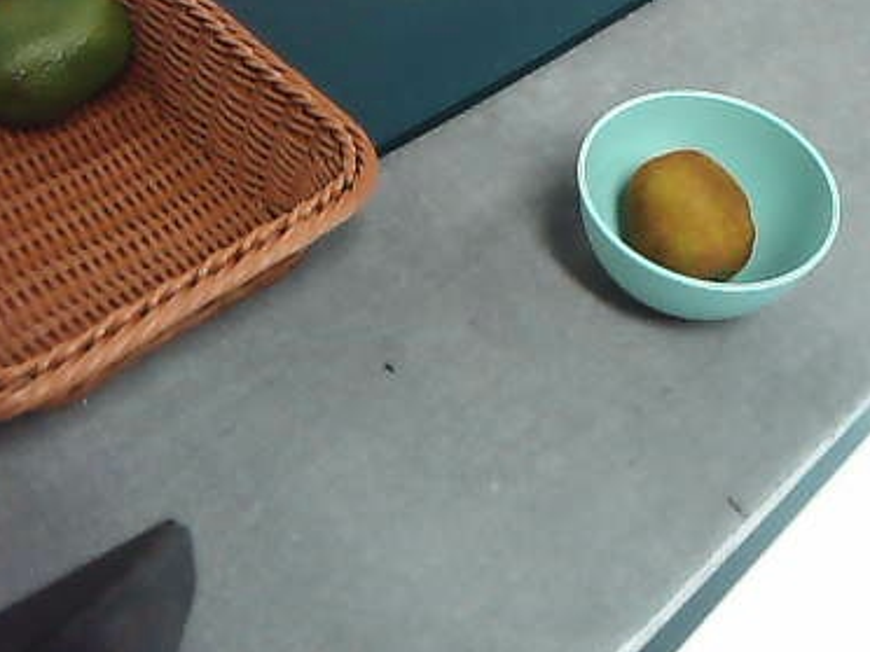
The side of the gripper that the square brown wicker basket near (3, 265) is on is the left.
The side of the gripper that the green fruit near (50, 40) is on is the left.
The side of the gripper that the bowl near (784, 171) is on is the right.
The TCP, moving up or down in the tool frame to center on the green fruit near (50, 40), needs to go 0.4 inches up.
Along where the gripper points, the separation between its tips and the green fruit near (50, 40) is 14.3 inches.
